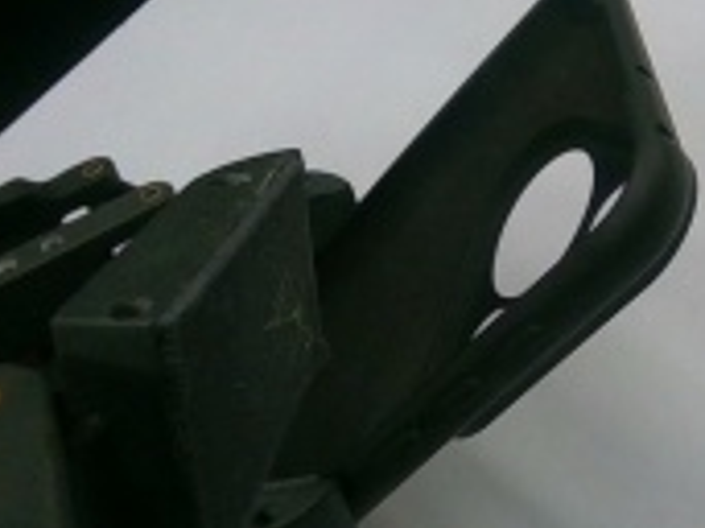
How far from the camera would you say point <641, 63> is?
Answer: 14.0 cm
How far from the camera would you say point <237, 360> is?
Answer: 8.9 cm
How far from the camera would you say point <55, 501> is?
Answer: 6.7 cm
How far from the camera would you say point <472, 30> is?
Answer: 36.7 cm
